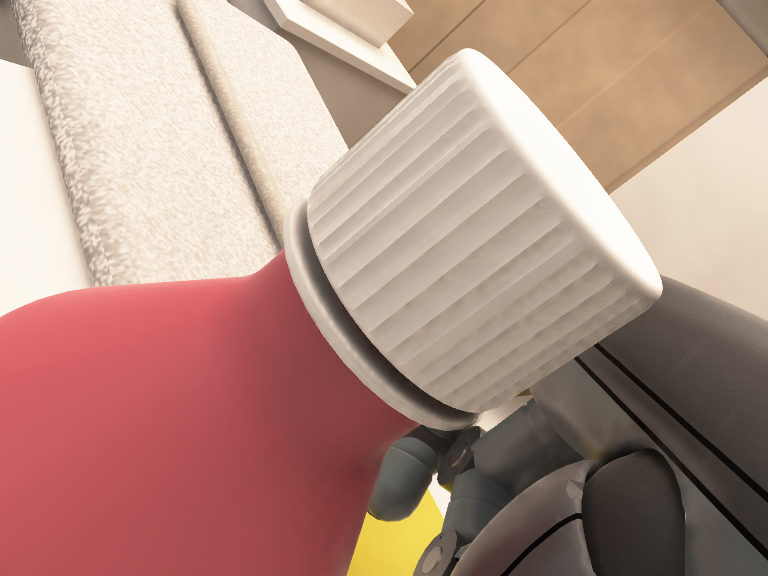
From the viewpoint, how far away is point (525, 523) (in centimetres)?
8.9

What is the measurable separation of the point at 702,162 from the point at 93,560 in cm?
171.9

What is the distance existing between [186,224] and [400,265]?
0.25 meters

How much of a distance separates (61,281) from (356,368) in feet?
0.69

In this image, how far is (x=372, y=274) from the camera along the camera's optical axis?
0.07 m

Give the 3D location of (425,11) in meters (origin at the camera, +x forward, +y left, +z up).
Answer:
(2.139, -0.125, 0.833)

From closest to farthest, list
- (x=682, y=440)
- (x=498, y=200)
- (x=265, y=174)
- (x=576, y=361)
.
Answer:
(x=498, y=200) < (x=682, y=440) < (x=576, y=361) < (x=265, y=174)

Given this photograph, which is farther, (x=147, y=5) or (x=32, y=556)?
(x=147, y=5)

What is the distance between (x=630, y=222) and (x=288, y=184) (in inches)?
56.05

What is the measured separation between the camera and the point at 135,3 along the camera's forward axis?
385mm

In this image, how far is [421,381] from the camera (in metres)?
0.07

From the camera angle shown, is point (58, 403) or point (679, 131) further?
point (679, 131)

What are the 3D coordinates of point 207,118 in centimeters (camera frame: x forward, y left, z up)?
(36.7, 9.1, 8.8)

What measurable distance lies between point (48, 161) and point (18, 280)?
0.07m

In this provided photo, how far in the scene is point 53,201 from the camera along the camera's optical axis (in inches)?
10.51

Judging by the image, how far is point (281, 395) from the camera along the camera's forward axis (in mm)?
74

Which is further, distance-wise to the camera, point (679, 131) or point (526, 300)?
point (679, 131)

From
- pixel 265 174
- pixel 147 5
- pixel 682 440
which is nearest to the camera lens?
pixel 682 440

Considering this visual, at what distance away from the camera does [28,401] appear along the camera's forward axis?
0.08 m

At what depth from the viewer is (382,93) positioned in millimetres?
1580

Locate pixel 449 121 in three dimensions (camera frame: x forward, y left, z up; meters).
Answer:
(0.062, -0.006, 0.015)

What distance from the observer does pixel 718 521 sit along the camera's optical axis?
0.07m

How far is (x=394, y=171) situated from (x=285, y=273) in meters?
0.02
